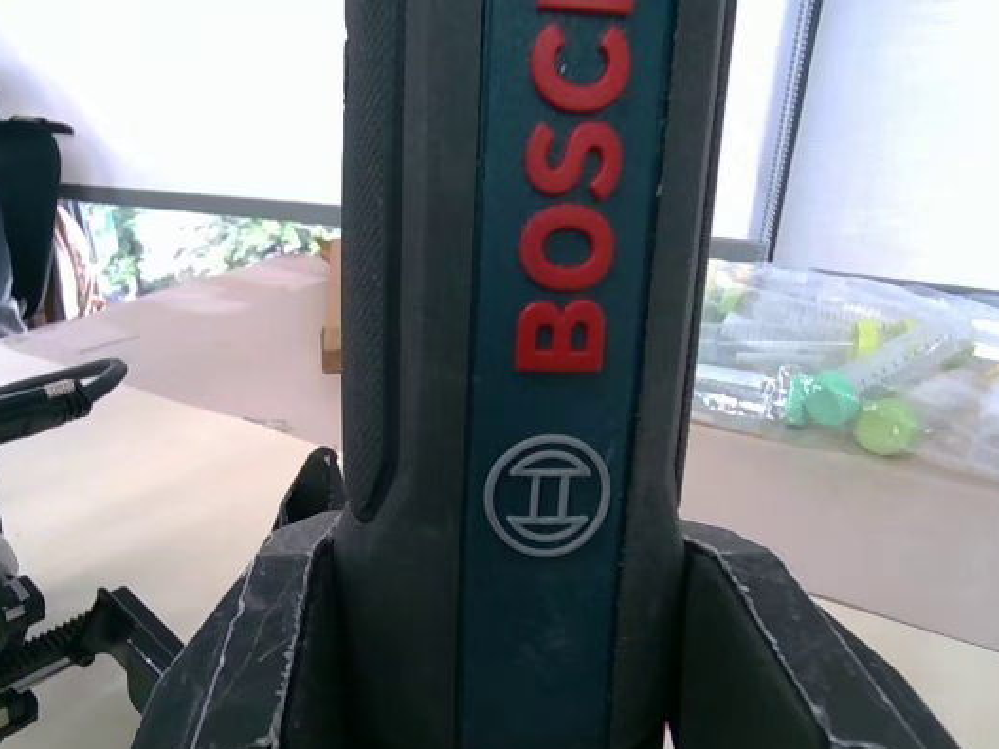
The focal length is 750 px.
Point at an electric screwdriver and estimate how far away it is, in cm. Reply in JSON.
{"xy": [529, 162], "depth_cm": 5.9}
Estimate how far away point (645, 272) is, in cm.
6.3
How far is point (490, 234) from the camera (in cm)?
6.1
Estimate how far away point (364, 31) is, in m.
0.064
